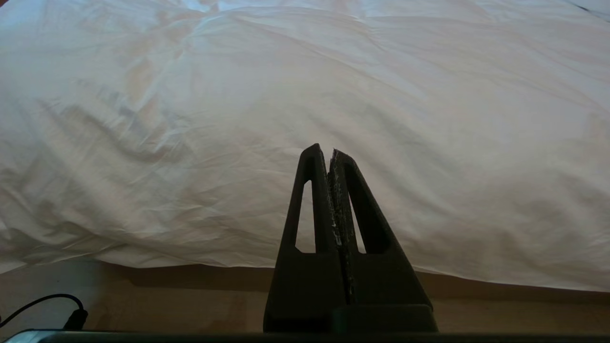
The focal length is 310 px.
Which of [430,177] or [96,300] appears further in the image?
[96,300]

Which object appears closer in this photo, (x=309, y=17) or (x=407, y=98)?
(x=407, y=98)

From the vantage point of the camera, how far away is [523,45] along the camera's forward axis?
528mm

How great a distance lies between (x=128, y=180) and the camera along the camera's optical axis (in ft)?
1.28

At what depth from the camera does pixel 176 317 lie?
0.74 m

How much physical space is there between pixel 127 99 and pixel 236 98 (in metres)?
0.14

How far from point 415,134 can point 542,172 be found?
15.9 centimetres

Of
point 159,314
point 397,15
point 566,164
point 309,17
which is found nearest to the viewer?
point 566,164

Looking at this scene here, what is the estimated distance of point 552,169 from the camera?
14.58 inches

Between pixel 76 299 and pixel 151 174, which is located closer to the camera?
pixel 151 174

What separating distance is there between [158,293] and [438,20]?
2.957ft

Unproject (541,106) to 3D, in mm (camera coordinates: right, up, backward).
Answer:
(311, 86, -404)

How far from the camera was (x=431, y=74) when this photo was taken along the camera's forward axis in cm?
43.4

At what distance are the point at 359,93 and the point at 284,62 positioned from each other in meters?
0.12

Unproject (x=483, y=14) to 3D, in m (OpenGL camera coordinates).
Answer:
(0.404, 0.357, -0.697)

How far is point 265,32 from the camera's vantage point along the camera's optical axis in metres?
0.49

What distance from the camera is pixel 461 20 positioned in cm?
63.2

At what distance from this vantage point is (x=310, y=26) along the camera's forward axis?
0.54 m

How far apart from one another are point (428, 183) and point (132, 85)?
15.34 inches

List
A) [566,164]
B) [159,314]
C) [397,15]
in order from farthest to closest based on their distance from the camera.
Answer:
[159,314] > [397,15] > [566,164]

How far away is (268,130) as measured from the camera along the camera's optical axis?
14.78 inches

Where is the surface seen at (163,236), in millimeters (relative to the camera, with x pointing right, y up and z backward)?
(-189, -87, -412)

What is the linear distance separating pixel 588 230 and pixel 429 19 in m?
0.46
